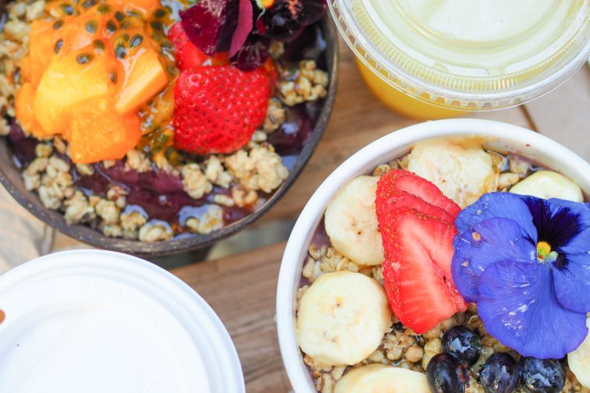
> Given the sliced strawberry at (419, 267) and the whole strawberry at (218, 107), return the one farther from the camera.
The whole strawberry
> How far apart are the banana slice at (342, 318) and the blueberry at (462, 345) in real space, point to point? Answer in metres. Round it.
Around 0.04m
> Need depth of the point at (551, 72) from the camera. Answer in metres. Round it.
Around 0.34m
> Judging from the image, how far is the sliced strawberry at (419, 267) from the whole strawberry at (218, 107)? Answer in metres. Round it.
Around 0.10m
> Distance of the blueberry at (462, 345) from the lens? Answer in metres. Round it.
Around 0.32m
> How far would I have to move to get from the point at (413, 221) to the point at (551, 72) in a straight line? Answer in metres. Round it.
Around 0.08m
